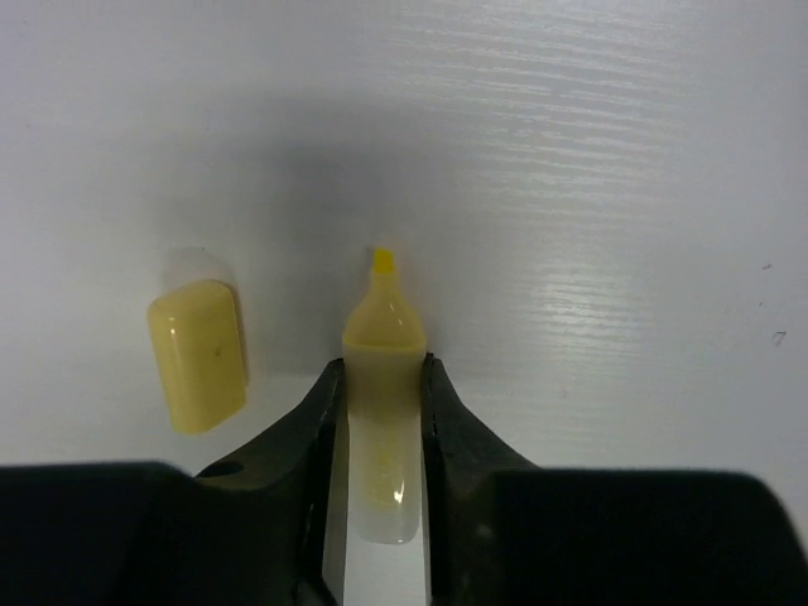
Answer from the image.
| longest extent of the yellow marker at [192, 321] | 4.1 centimeters |
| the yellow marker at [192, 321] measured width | 2.2 centimeters |
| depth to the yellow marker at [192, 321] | 13.0 centimeters |
